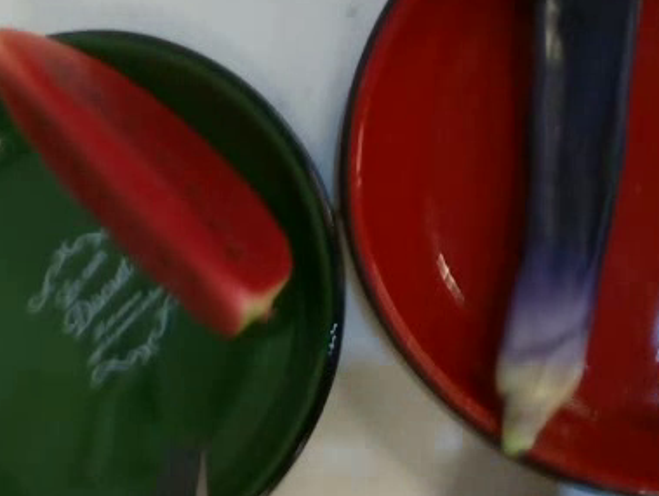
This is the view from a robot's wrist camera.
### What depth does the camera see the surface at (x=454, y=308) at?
around 16.4in

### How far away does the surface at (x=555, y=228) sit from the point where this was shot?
around 15.3in

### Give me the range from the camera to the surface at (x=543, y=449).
around 14.9in

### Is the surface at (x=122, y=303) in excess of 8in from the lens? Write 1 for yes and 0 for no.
1

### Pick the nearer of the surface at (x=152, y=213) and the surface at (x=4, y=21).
the surface at (x=152, y=213)

